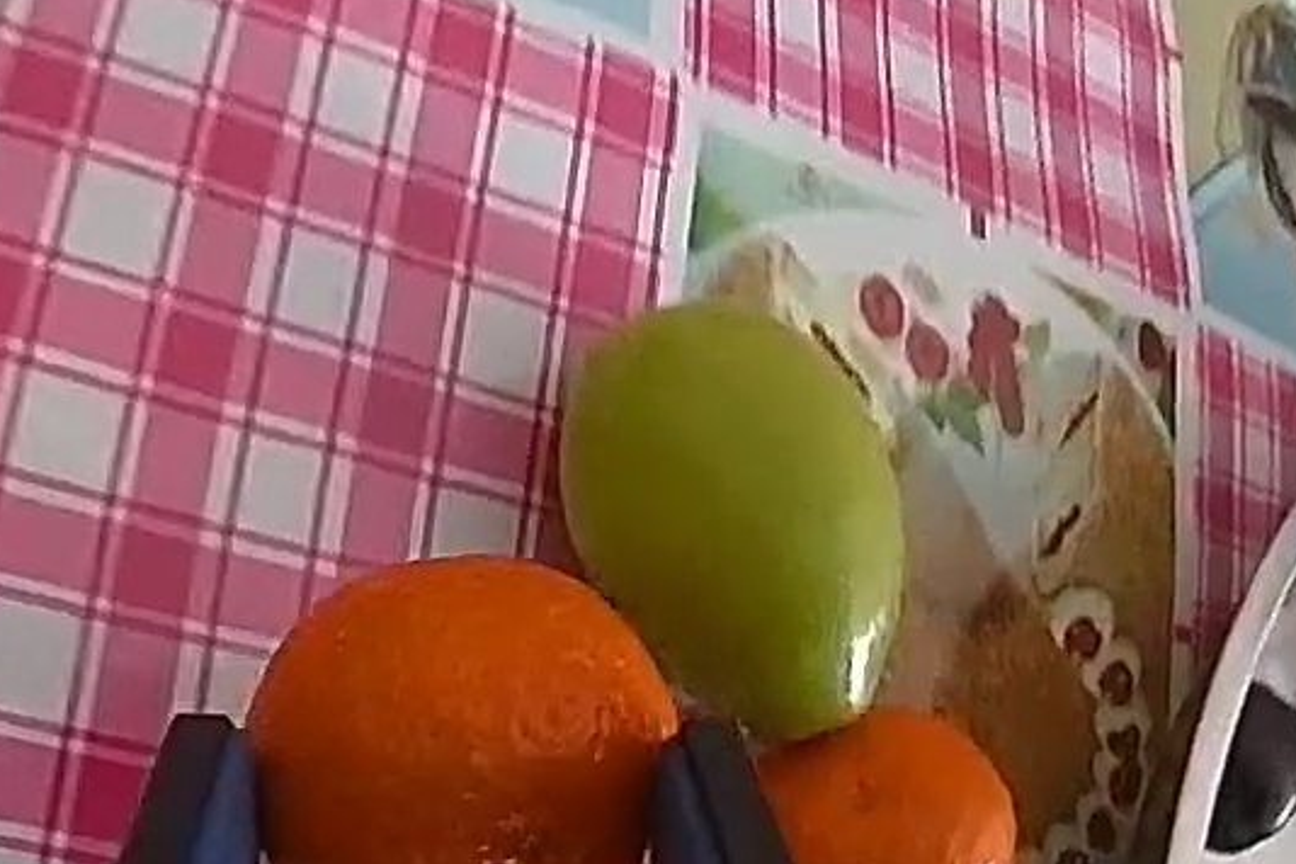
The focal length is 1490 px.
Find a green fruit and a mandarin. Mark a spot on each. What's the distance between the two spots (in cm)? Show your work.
Green fruit: pixel (726, 479), depth: about 16.3 cm
Mandarin: pixel (457, 731), depth: about 11.5 cm
Offset in the image plane: about 3.5 cm
Depth offset = 16.3 - 11.5 = 4.8 cm
Straight-line distance = sqrt(offset in the image plane^2 + depth offset^2) = sqrt(3.5^2 + 4.8^2) = 5.9 cm
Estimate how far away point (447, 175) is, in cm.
19.4
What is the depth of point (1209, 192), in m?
0.279
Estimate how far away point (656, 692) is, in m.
0.126
